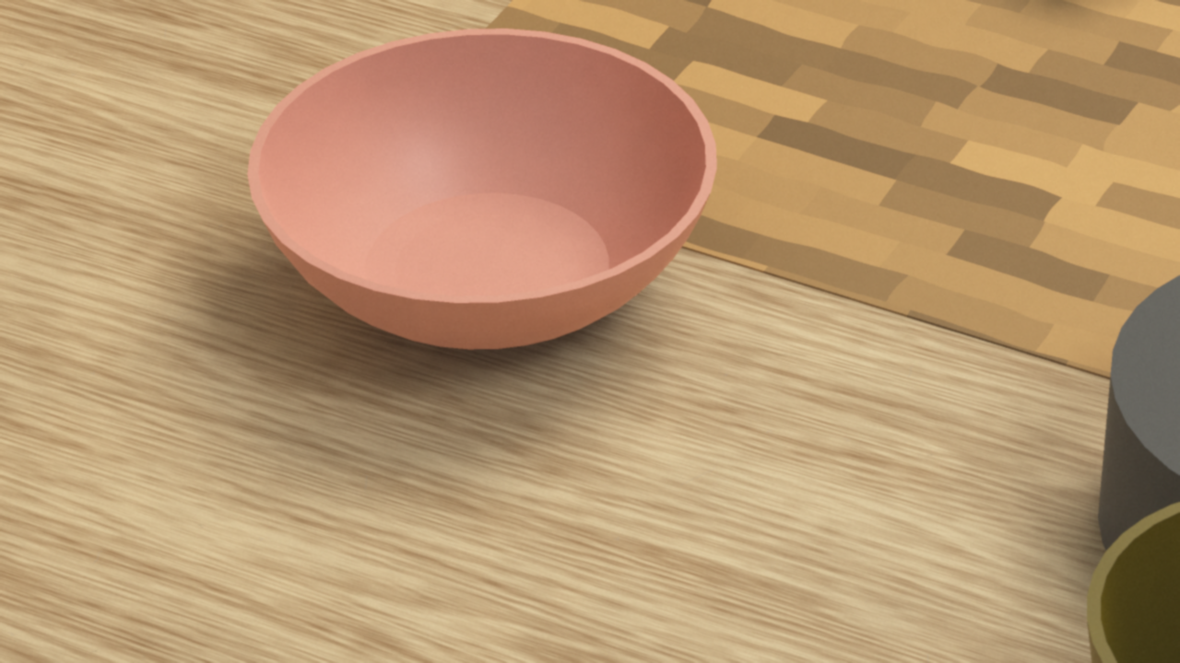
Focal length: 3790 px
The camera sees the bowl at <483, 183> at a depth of 109.3 centimetres.
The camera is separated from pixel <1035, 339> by 104.3 centimetres.
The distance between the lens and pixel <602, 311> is 101.6 centimetres.
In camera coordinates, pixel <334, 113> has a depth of 108.0 centimetres.
